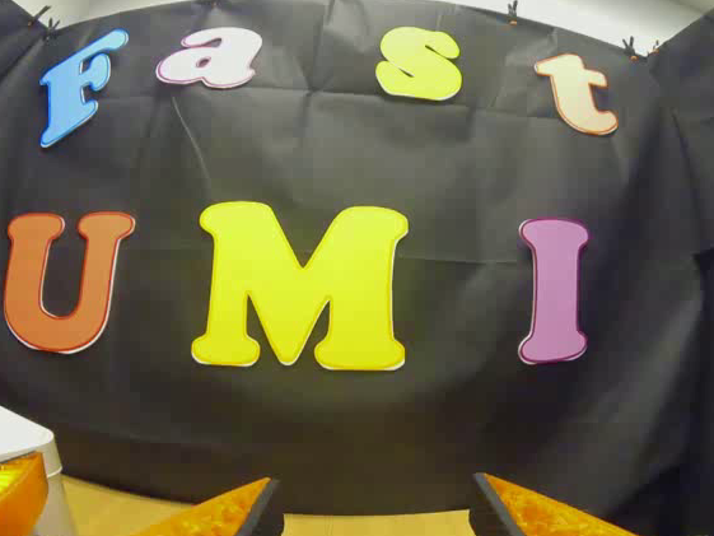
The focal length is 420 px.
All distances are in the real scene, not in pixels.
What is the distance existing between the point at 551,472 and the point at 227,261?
824 millimetres

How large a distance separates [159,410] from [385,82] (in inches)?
35.99

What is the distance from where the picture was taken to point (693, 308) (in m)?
0.688

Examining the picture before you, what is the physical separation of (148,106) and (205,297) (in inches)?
20.08

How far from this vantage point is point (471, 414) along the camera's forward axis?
696 millimetres

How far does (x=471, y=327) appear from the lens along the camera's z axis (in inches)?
27.98

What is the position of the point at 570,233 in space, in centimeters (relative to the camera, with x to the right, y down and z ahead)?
(42.9, -8.7, 73.7)

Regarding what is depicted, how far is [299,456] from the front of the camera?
0.664 meters

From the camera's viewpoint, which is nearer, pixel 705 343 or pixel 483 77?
pixel 705 343

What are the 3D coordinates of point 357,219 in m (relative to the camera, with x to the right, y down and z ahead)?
(0.000, -0.100, 0.730)

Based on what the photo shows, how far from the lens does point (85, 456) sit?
1.978 feet

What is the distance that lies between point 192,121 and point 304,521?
0.934m

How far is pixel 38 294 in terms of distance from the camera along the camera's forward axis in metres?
0.650

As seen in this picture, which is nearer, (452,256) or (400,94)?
(452,256)

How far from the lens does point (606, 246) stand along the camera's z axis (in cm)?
74.6

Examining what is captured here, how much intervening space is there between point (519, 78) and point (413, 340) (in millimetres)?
796

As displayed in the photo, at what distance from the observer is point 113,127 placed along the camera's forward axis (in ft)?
2.403

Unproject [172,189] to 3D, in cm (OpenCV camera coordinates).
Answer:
(-35.2, -17.6, 70.8)

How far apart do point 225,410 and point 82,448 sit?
1.150 ft

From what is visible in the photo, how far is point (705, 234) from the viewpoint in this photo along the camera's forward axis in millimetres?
676

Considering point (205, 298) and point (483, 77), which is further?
point (483, 77)
